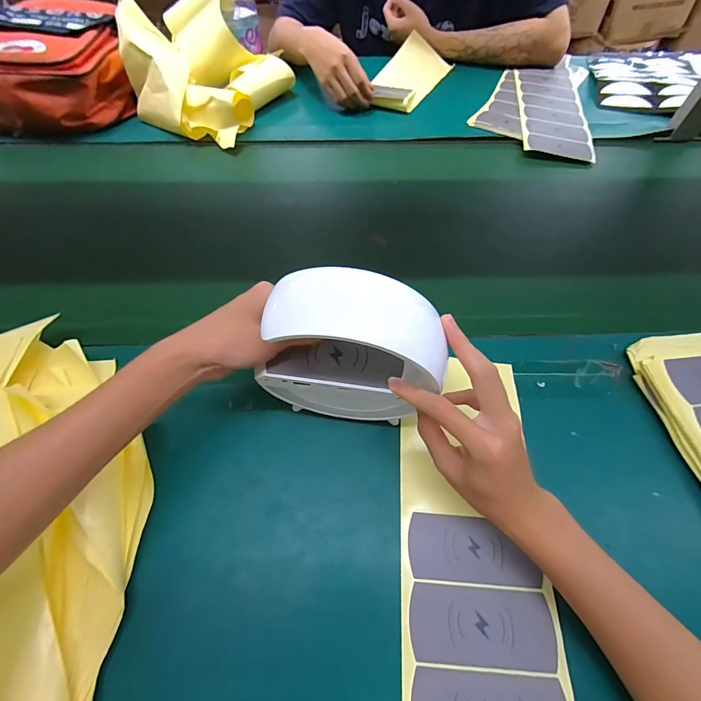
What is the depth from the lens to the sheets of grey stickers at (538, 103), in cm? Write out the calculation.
Opposite edges: (467, 122), (587, 122)
Real size across the view ~ 23.4 cm
Size in the image = 587 - 467 = 120 px
Focal length ~ 360 px
Distance = focal length * real size / size in the image = 360 * 23.4 / 120 = 70.2 cm
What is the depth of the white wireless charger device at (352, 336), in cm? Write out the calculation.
Opposite edges: (254, 372), (445, 371)
Real size across the view ~ 15.1 cm
Size in the image = sqrt((445 - 254)**2 + (372 - 371)**2) = 191 px
Distance = focal length * real size / size in the image = 360 * 15.1 / 191 = 28.5 cm
